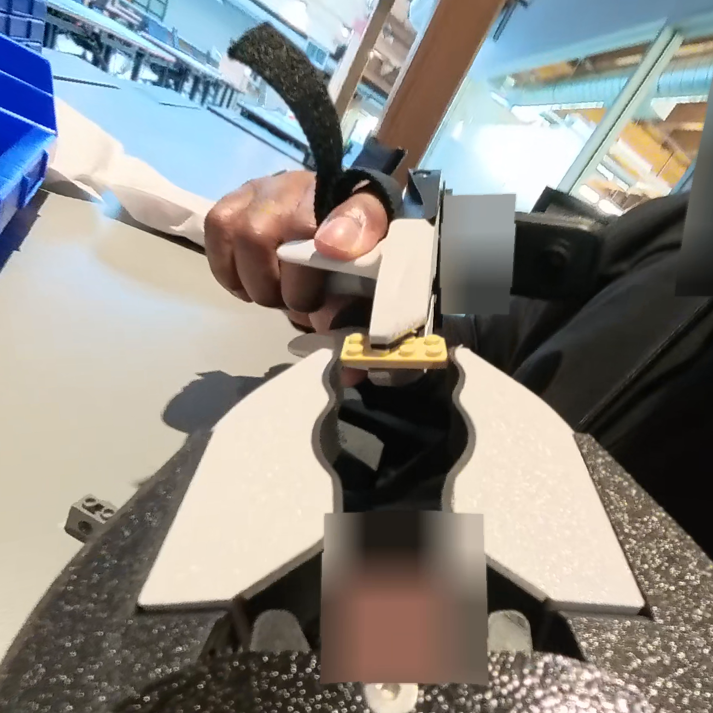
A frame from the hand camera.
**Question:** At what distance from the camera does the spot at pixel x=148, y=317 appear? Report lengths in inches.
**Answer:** 13.1 inches.

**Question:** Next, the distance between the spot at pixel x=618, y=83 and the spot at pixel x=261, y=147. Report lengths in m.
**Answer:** 2.497 metres.

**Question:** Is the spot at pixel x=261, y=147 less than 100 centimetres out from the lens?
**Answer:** No.

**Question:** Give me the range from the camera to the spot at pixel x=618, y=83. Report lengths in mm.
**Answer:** 2960 millimetres.

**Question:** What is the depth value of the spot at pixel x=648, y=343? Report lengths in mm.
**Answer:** 266 millimetres.

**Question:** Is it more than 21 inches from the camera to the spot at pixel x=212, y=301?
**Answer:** No.

